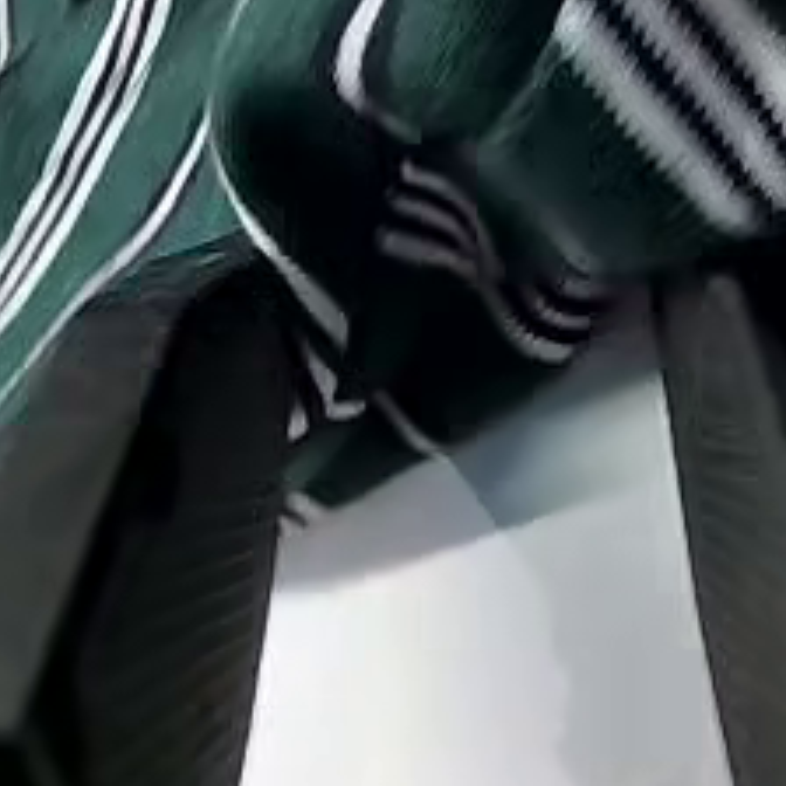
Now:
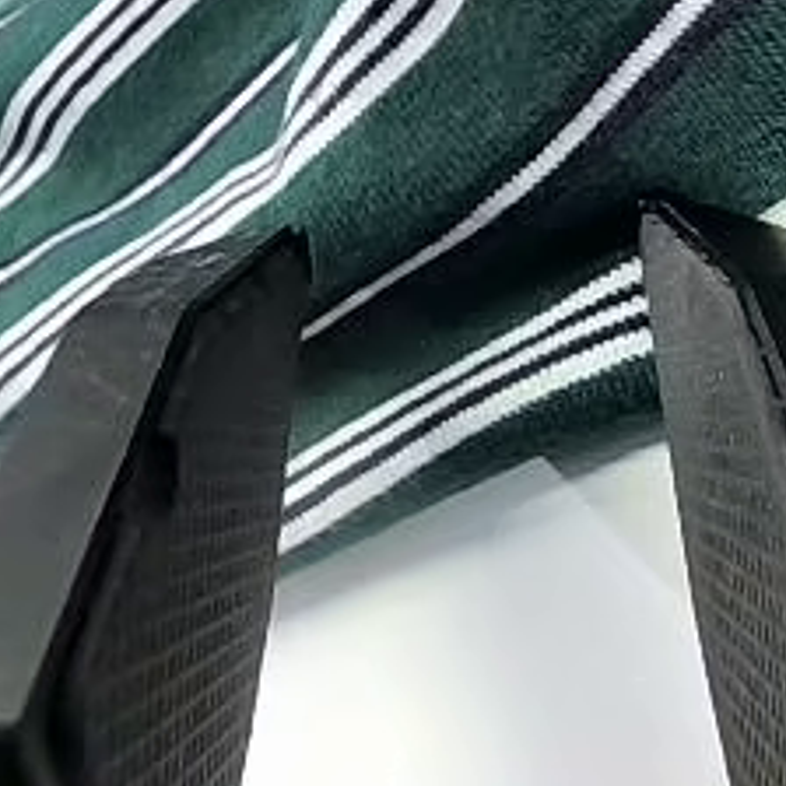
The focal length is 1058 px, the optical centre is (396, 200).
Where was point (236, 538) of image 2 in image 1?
on the gripper
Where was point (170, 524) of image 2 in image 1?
on the gripper
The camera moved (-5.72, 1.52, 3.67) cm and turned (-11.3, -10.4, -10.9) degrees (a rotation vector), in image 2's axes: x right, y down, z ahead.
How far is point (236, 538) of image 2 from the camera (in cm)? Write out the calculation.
Match in image 1: it moves with the camera, so can't triangulate
Depth by eye ≈ 7.7 cm
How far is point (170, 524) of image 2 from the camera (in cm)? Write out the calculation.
Match in image 1: it moves with the camera, so can't triangulate
Depth by eye ≈ 6.4 cm
